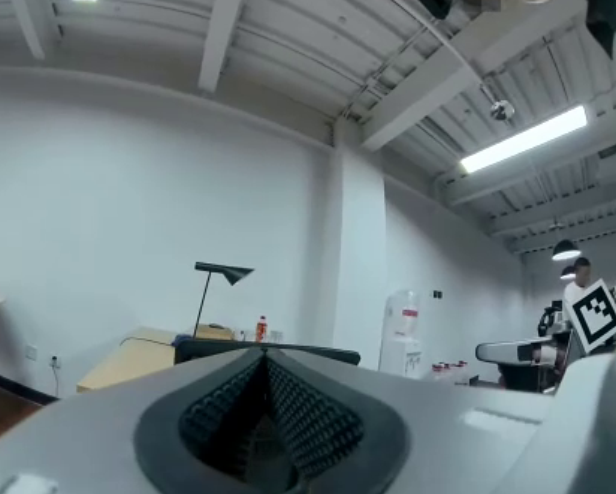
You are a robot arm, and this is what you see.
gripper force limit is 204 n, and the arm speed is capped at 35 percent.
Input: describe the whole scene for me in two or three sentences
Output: the room has plain white walls and a white ceiling with exposed beams and a bright strip light. a black lamp and a bottle with an orange-red look stand near a light wood table, with a water dispenser further right. at the far right there's a person partly hidden behind a black and white square marker.
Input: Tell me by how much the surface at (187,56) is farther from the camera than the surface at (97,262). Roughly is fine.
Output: Around 34 cm
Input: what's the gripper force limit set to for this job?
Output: 204 n
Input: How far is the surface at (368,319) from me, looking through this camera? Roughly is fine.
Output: Around 187 cm
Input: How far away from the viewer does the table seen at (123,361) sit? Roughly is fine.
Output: Around 60 cm
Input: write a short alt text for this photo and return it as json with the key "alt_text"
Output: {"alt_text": "wide-angle view of a white-walled room with a black desk lamp, a water dispenser and a person off to the right"}
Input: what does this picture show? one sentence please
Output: it's a fisheye view across a pale surface into a white room, with dark textured gripper fingers at the bottom and a black lamp near the wall.
